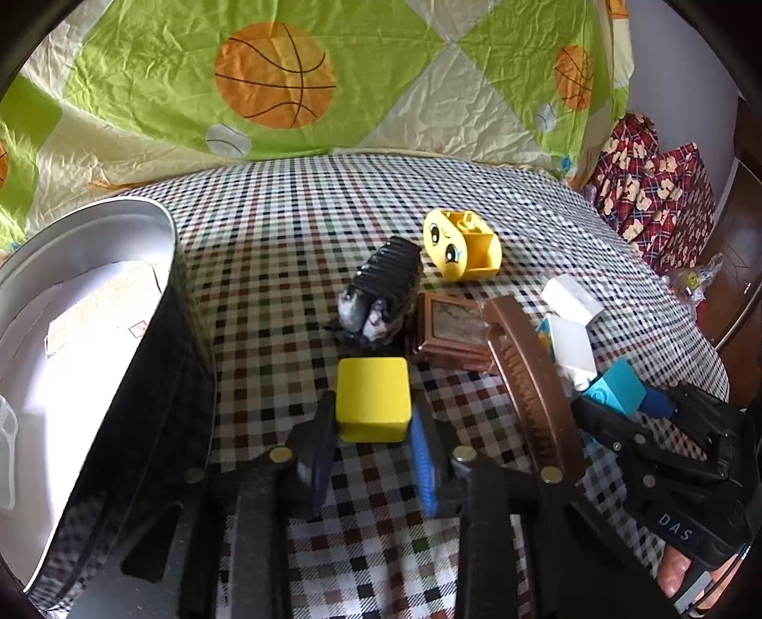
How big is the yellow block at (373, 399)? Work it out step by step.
Real size ≈ 3.4 cm
Edges: (373, 357), (373, 442)
Apparent size = 442 - 357 = 85 px
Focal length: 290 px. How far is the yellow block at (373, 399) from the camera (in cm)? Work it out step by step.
Depth = focal length * real size / apparent size = 290 * 3.4 / 85 = 11.6 cm
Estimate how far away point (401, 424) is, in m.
0.104
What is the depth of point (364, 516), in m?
0.101
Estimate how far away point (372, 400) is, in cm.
10.8
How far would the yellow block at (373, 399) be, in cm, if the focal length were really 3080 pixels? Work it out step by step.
Depth = focal length * real size / apparent size = 3080 * 3.4 / 85 = 123.2 cm
